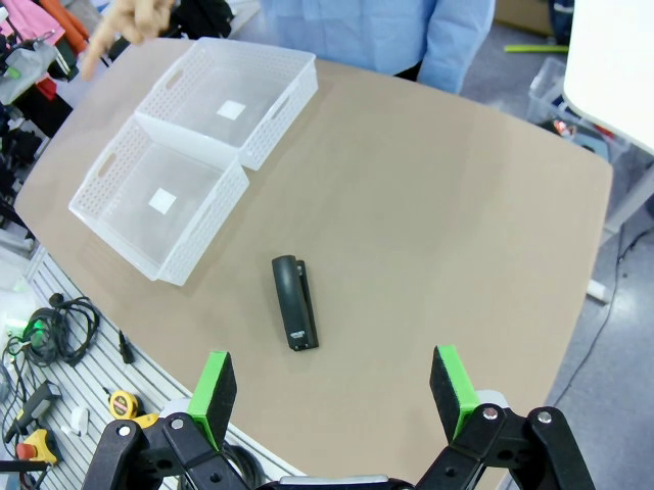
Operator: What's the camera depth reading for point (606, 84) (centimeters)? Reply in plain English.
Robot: Roughly 51.0 cm.
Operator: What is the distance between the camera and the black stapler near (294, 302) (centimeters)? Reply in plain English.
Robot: The camera is 43.9 cm from the black stapler near (294, 302).
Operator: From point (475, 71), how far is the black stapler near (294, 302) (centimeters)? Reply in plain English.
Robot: ~180.4 cm
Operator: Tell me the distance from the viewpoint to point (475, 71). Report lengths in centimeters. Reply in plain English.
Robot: That's 168.8 cm.
